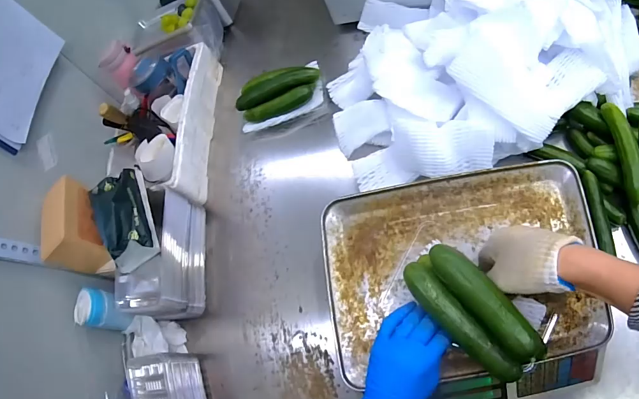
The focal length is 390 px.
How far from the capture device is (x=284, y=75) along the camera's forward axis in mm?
720

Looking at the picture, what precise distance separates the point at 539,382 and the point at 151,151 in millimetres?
718

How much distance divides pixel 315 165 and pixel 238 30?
0.51 m

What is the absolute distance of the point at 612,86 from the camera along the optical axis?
429 millimetres

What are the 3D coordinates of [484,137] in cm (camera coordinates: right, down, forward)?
(21.2, -8.6, 47.8)

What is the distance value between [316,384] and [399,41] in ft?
1.90

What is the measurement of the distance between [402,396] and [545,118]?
0.39 metres

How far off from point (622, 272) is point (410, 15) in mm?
607

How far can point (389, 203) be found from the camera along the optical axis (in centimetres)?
48.8

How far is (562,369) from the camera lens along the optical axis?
0.38 meters

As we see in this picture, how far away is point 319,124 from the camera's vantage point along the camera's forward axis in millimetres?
721

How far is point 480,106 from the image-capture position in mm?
494

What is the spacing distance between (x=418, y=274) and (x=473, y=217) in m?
0.12

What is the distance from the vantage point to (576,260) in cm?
27.9

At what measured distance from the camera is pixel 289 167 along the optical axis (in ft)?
2.30

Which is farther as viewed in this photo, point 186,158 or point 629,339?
point 186,158

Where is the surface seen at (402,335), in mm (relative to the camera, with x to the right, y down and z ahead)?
(83, 142, 384)

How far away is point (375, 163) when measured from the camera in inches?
24.24

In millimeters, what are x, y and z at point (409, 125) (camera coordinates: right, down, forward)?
(123, -106, 540)
